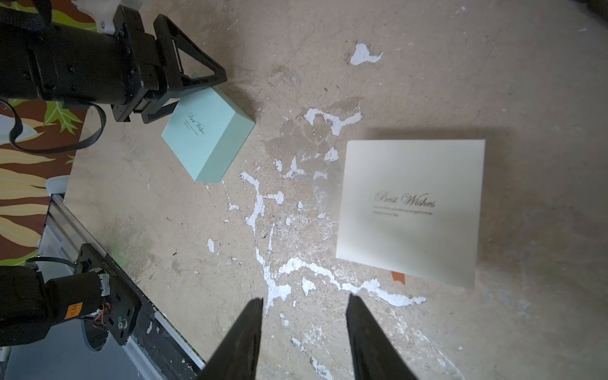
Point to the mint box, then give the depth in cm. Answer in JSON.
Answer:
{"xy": [210, 134], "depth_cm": 25.2}

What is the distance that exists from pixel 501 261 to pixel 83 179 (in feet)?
2.22

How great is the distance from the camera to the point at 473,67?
17.5 centimetres

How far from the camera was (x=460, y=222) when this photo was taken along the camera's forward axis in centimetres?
14.1

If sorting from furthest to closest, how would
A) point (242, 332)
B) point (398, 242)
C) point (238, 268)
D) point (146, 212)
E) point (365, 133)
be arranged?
point (146, 212), point (238, 268), point (365, 133), point (398, 242), point (242, 332)

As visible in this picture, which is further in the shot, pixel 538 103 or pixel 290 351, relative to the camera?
pixel 290 351

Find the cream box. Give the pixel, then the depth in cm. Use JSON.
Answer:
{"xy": [411, 210], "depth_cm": 15.4}

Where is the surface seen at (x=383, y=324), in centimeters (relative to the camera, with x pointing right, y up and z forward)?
(7.1, -11.1, 18.9)

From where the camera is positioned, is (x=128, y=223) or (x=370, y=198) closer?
(x=370, y=198)

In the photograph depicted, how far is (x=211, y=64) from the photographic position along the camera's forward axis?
0.25 meters

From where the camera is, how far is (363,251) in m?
0.17

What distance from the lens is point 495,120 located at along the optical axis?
16.6cm

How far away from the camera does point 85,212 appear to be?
0.44 m

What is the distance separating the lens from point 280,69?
257 millimetres

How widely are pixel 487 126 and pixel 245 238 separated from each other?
0.26 metres

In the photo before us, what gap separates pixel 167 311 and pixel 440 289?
0.35m

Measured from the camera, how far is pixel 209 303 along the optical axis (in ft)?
0.90

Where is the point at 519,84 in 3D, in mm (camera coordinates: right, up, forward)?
(165, 74, 162)

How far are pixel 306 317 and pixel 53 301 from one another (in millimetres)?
363
